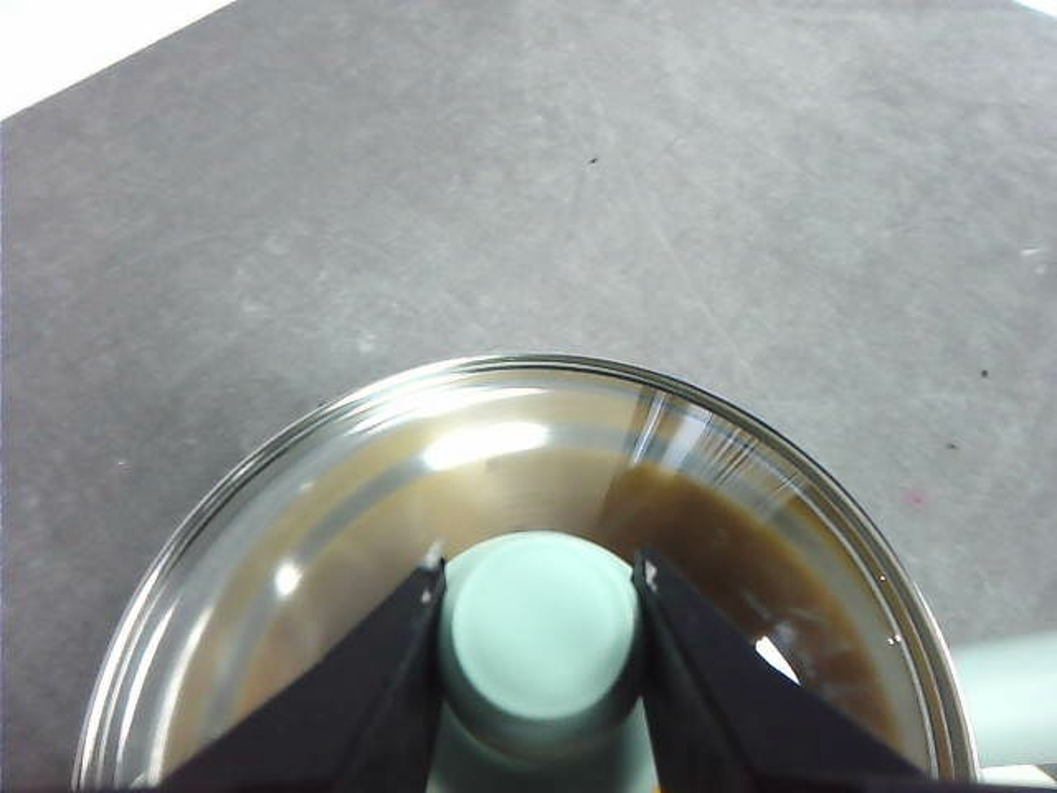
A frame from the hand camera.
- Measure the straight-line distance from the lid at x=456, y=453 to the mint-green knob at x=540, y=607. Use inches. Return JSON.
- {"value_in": 2.7}
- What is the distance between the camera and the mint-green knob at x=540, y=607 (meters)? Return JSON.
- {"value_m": 0.105}
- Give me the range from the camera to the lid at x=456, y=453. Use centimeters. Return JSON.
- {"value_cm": 16.9}
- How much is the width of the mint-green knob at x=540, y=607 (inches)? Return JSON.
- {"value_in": 1.1}
